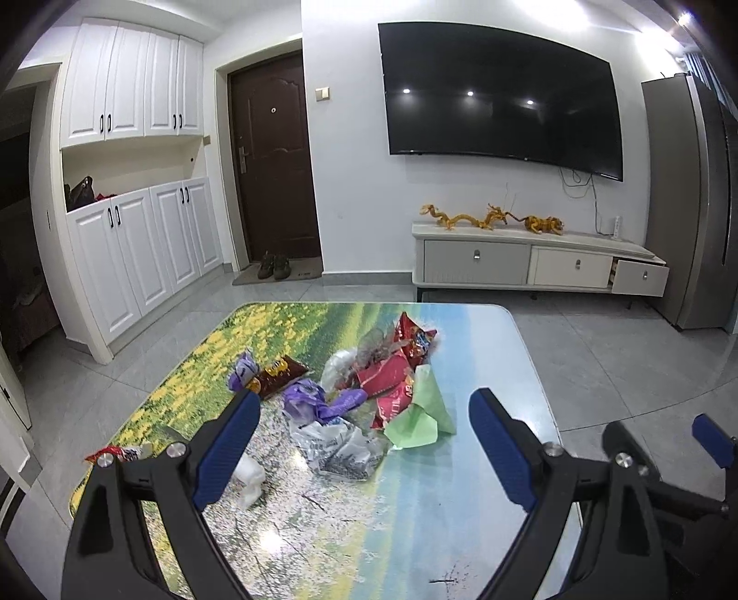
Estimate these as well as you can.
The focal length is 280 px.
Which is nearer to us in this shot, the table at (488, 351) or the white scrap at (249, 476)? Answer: the white scrap
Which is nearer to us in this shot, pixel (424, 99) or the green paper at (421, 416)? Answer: the green paper at (421, 416)
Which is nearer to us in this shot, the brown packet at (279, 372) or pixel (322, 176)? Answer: the brown packet at (279, 372)
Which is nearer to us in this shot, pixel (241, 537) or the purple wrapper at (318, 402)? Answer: pixel (241, 537)
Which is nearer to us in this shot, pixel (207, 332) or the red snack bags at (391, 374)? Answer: the red snack bags at (391, 374)
